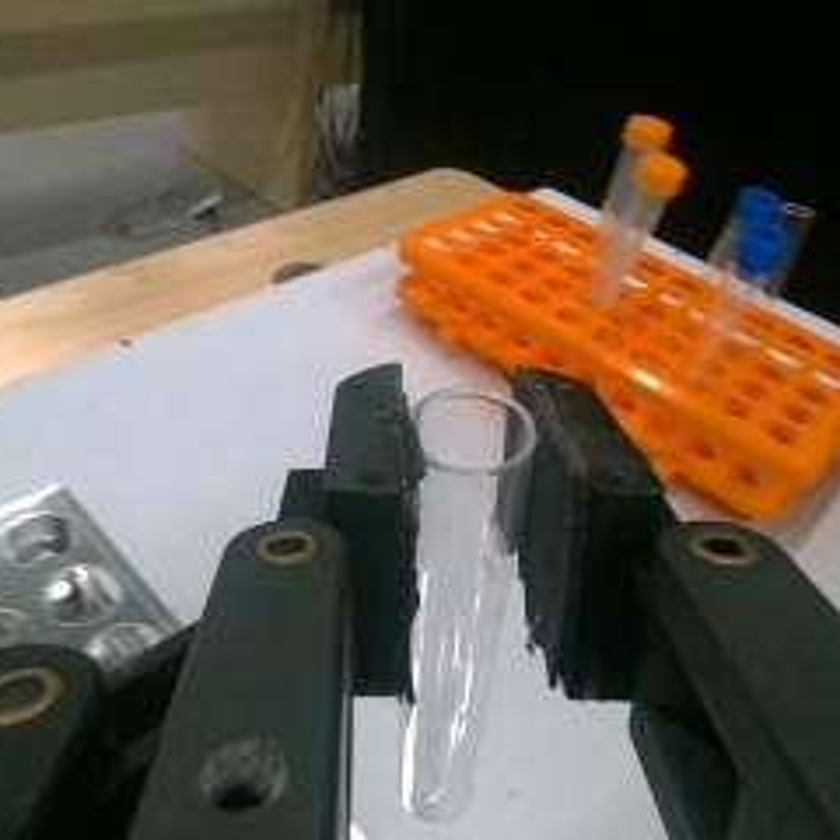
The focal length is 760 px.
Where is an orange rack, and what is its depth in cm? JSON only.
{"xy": [740, 404], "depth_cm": 35.1}
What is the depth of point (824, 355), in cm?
39.1
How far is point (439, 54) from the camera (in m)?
1.37
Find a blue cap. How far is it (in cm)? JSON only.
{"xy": [761, 239], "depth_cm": 30.2}
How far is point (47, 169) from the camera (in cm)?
204.4
